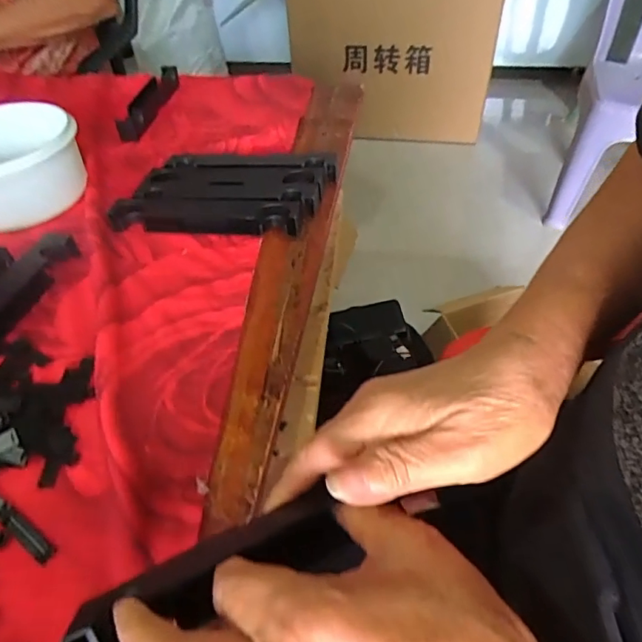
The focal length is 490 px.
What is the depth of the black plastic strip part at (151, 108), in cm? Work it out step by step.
Endpoints: (175, 67), (121, 140)
True size: about 13.1 cm
Size in the image = sqrt((175 - 121)^2 + (140 - 67)^2) = 91 px
Distance from the camera = focal length * true size / size in the image = 490 * 13.1 / 91 = 70.5 cm
